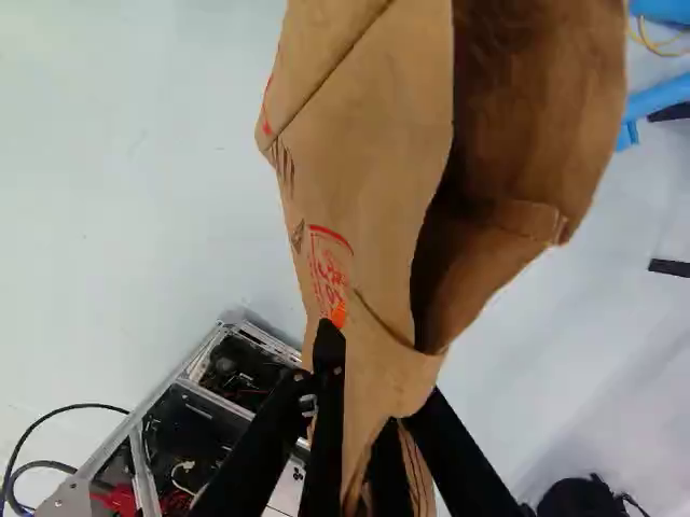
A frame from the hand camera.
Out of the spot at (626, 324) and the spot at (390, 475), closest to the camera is the spot at (390, 475).
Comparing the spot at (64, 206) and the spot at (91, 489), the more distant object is the spot at (64, 206).
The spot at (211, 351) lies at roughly 0.693 m from the camera.
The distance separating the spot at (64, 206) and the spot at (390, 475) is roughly 1.045 m.
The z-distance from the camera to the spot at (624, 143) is 0.620 m.
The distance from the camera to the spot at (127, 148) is 0.647 m.
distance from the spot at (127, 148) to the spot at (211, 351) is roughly 0.571 m
